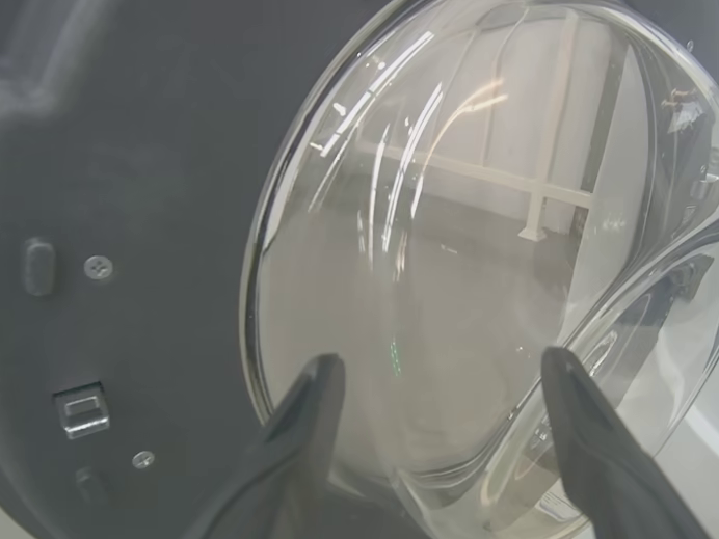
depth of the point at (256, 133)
16.8 centimeters
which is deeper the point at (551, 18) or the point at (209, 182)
the point at (551, 18)
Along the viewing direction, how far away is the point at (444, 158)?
18.6 centimeters
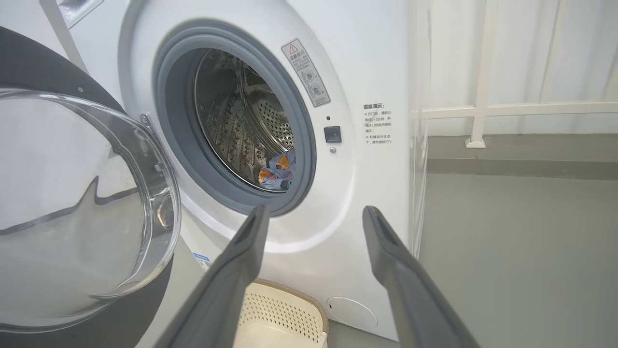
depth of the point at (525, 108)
89.5 centimeters
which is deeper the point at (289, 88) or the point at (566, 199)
the point at (566, 199)
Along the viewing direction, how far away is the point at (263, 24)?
27.9 centimeters
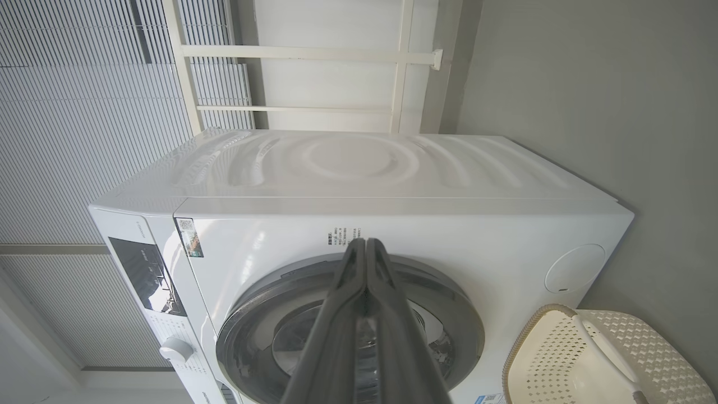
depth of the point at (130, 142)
120.7 centimeters
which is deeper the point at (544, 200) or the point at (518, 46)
the point at (518, 46)
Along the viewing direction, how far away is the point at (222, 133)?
68.9 centimeters
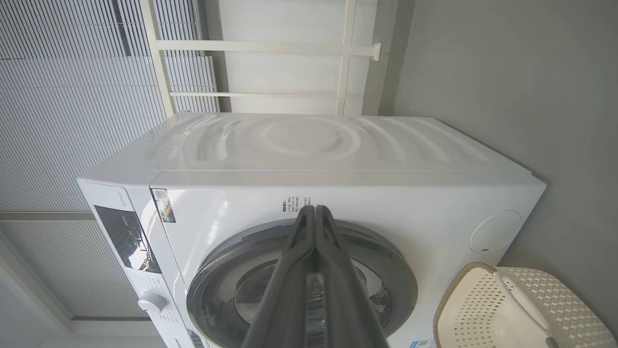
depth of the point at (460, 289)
50.0 centimeters
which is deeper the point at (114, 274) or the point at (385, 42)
the point at (114, 274)
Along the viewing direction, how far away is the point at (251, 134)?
58.5 centimeters
